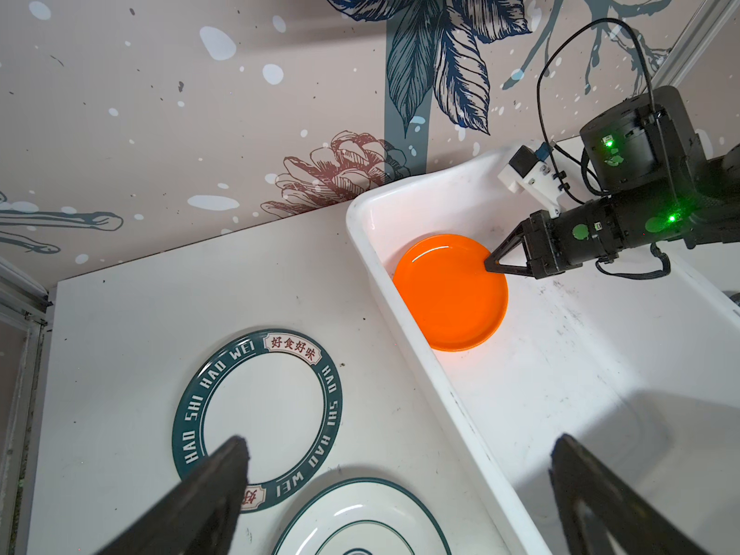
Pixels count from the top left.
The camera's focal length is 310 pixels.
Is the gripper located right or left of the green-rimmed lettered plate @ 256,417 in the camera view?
right
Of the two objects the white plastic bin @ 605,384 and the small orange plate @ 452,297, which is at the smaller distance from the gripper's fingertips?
small orange plate
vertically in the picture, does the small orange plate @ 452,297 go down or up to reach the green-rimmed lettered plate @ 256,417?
down
